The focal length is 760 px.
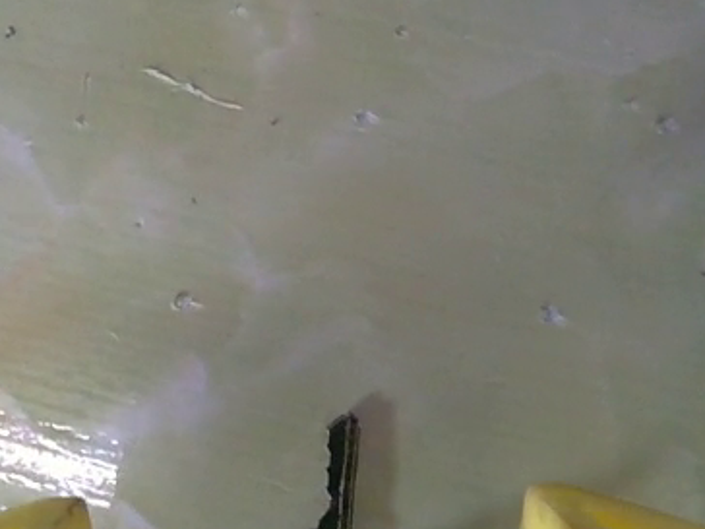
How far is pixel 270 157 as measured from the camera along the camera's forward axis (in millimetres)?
113

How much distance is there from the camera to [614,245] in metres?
0.11

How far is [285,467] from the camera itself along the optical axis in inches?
4.49

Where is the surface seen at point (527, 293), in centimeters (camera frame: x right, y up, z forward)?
(2.5, -0.4, 11.1)

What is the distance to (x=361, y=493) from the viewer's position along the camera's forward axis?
0.373 ft

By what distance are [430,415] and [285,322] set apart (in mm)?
25

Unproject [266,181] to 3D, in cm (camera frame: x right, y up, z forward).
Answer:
(-1.3, 1.3, 11.3)

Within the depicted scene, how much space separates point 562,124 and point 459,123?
0.01 metres

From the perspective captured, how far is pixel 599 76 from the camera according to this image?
0.361 ft

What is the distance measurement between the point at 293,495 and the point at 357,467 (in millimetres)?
11

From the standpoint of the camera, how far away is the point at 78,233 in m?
0.12

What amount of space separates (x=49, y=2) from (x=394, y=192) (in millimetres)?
62

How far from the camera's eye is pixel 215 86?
0.371ft

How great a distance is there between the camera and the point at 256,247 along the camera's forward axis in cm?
11.4

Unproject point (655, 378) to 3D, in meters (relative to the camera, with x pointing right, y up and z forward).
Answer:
(0.043, -0.016, 0.111)

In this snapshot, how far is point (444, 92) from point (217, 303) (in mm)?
46

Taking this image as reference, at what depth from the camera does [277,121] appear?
11.3cm

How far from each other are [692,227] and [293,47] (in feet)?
0.21
